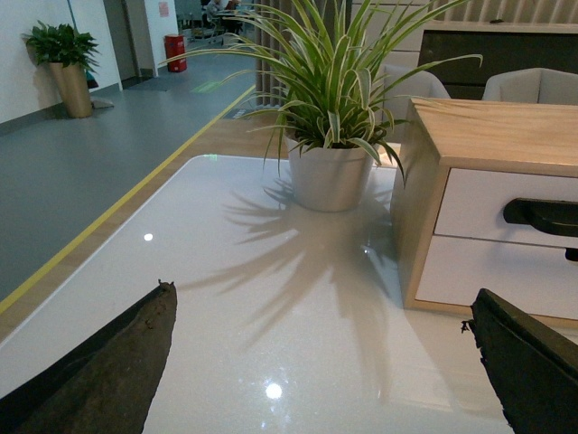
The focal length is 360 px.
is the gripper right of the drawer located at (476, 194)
No.
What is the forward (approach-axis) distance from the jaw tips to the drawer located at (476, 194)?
24.8 cm.
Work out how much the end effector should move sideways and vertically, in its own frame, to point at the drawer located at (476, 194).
18.0 cm to the right, 8.7 cm down.
